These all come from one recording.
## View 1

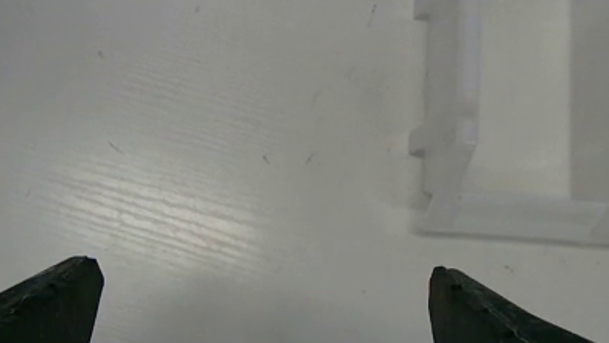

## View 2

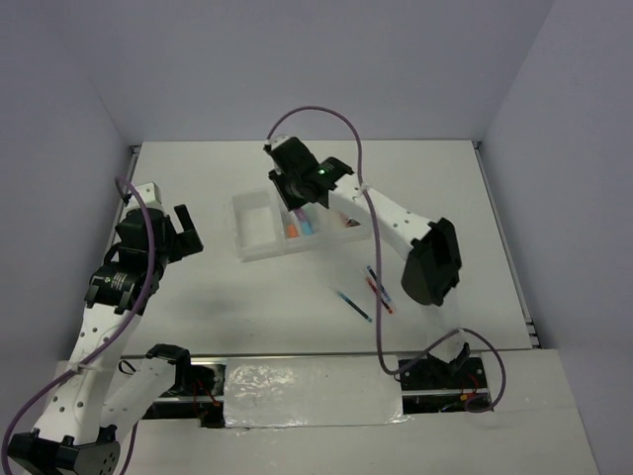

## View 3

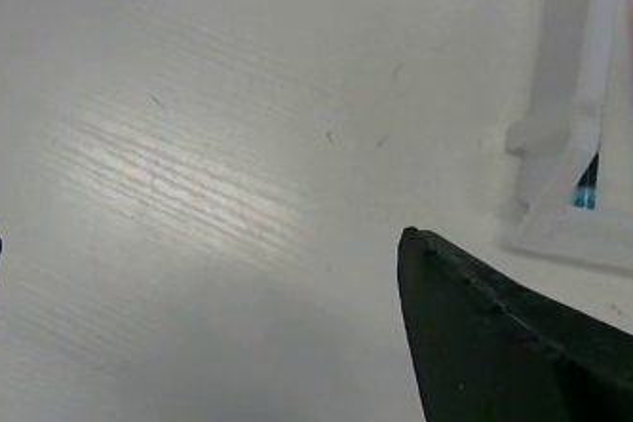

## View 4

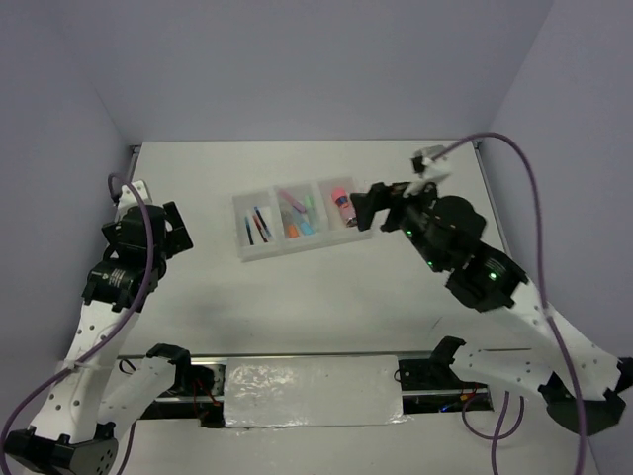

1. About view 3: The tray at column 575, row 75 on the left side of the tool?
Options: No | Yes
No
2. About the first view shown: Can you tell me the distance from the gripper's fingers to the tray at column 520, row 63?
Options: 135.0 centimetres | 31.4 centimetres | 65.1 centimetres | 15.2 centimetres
31.4 centimetres
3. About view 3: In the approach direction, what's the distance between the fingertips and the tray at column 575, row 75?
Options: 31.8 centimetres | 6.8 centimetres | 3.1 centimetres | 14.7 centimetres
14.7 centimetres
